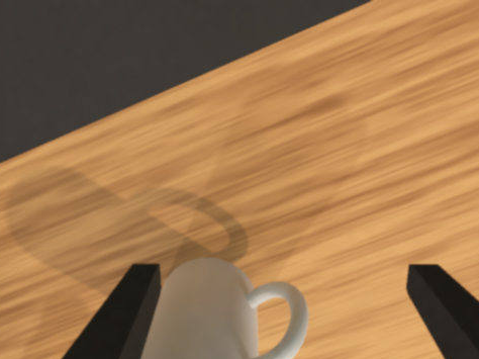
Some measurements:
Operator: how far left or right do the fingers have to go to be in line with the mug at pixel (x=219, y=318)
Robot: left by 1.0in
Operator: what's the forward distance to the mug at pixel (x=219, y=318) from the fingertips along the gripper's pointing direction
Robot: approx. 3.9in
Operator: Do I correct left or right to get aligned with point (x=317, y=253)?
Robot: right
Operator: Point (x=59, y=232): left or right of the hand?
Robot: left
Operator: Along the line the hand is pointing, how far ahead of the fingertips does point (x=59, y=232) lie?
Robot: approx. 6.7in
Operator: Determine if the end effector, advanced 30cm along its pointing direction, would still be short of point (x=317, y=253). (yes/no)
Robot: no
